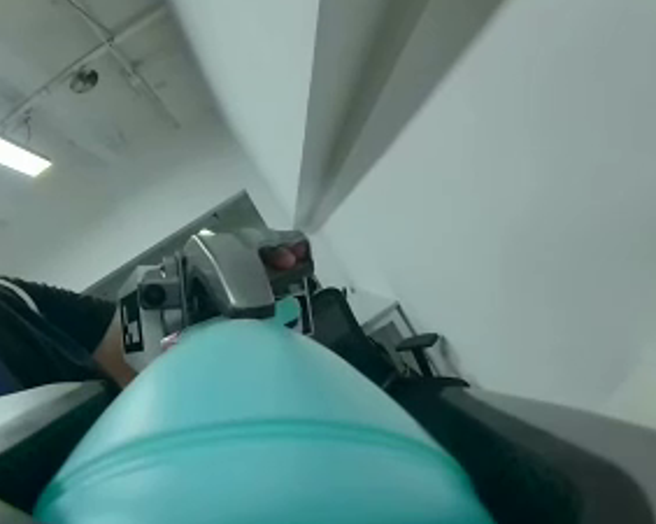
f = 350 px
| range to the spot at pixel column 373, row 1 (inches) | 18.1 |
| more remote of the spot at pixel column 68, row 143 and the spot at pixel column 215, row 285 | spot at pixel column 68, row 143 |
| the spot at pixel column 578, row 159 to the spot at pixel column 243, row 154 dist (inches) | 128.2 |
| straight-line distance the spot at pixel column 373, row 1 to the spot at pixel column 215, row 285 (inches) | 20.3 |
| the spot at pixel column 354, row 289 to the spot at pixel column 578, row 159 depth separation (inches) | 97.4 |
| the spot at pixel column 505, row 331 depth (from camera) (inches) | 35.1 |
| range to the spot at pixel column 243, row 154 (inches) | 129.9 |
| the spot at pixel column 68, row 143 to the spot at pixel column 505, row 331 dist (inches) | 138.2 |
